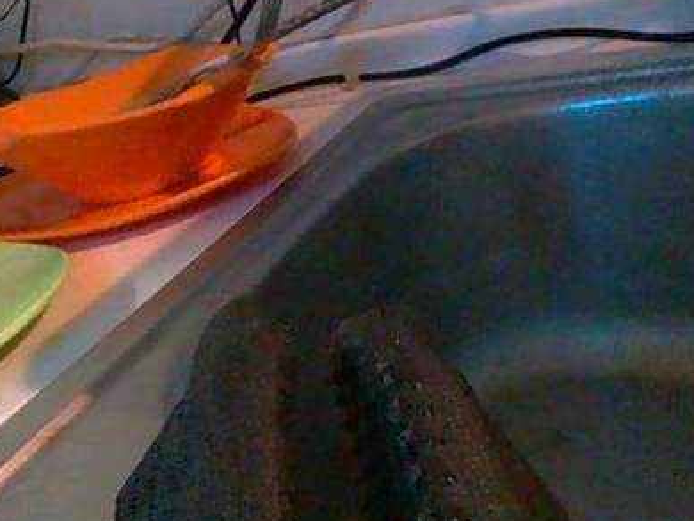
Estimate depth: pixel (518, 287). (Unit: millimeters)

Roughly 431 millimeters from the viewpoint.

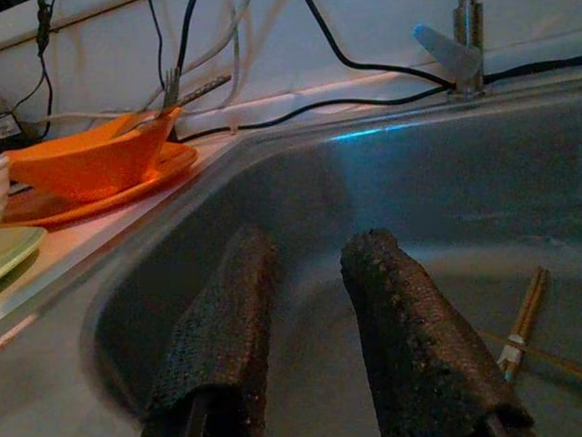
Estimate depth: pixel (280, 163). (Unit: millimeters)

Roughly 396 millimeters from the viewpoint.

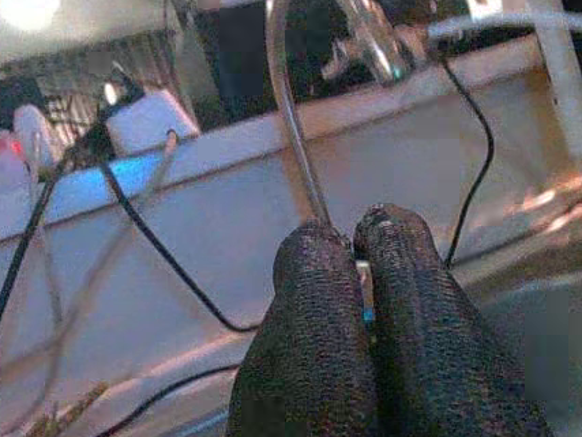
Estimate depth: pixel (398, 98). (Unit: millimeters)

Roughly 576 millimeters from the viewpoint.

